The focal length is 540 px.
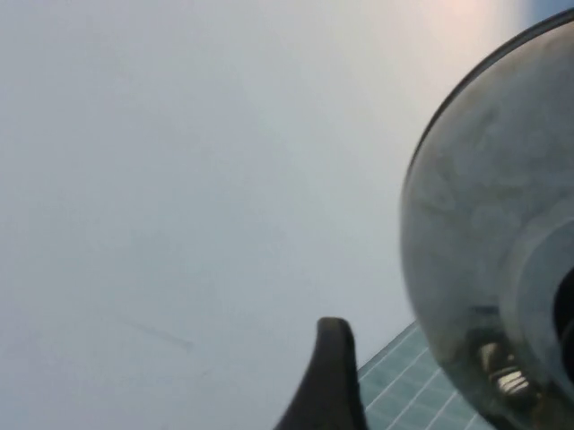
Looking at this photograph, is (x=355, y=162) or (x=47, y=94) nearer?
(x=47, y=94)

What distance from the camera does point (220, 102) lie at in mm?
554

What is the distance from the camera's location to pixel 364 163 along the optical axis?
2.486 ft

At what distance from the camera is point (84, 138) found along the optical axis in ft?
1.48

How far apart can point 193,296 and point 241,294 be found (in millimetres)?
68

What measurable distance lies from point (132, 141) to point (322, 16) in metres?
0.31

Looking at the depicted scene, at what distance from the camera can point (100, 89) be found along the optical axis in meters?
0.46

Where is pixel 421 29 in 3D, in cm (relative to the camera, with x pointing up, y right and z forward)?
(29.6, 21.0, 83.4)

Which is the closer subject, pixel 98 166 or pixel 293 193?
pixel 98 166

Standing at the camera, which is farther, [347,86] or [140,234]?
[347,86]

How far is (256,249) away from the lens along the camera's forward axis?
61.2cm

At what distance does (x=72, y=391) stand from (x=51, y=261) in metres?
0.11

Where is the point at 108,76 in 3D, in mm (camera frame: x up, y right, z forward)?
(124, -149, 464)

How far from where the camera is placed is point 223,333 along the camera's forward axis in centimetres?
58.2

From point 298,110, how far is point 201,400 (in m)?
0.34

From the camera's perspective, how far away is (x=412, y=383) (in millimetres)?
863

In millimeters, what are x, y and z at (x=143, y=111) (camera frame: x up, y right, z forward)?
(100, -126, 492)

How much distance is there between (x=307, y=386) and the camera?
0.08 metres

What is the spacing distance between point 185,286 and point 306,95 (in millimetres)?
273

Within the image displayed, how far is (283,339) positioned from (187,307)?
0.16 m

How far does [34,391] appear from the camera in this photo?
16.96 inches
